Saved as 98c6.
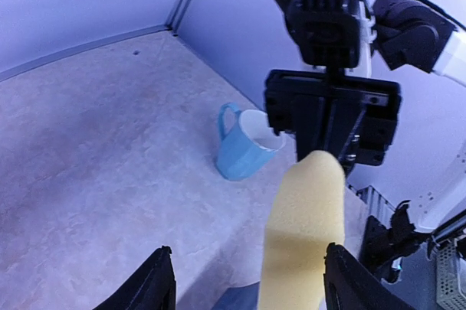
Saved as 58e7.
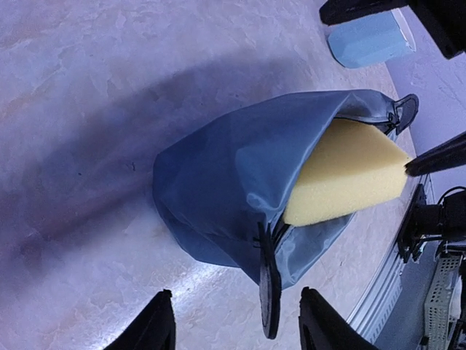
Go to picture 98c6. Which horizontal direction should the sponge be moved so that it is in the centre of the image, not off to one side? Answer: Left
